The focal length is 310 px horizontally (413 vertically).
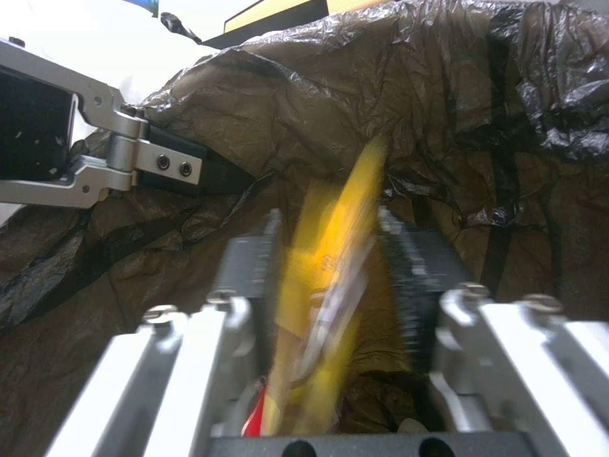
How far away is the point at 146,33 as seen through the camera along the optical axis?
449mm

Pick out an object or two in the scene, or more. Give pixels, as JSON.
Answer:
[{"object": "yellow wrapper", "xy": [330, 253]}]
